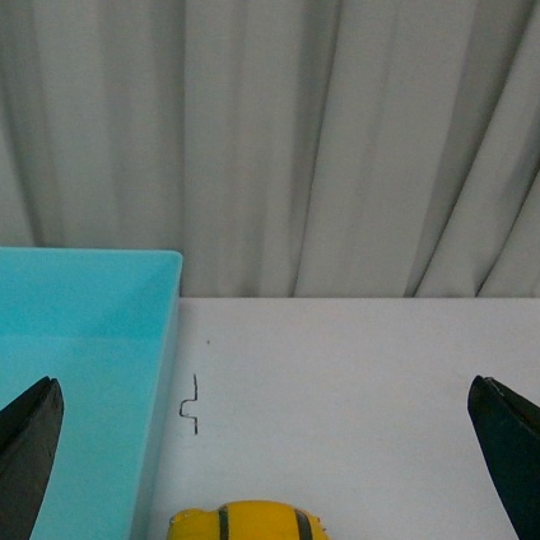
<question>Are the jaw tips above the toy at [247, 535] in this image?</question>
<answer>Yes.</answer>
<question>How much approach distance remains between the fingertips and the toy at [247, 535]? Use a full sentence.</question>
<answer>Looking down the gripper's axis, the fingertips are behind the toy at [247, 535] by 4.1 inches.</answer>
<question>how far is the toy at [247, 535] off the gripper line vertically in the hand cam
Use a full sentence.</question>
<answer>In the gripper frame, the toy at [247, 535]'s up/down displacement from the approach line is 8.4 inches down.</answer>
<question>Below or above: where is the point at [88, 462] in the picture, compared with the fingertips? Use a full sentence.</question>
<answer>In the picture, the point at [88, 462] is below the fingertips.</answer>
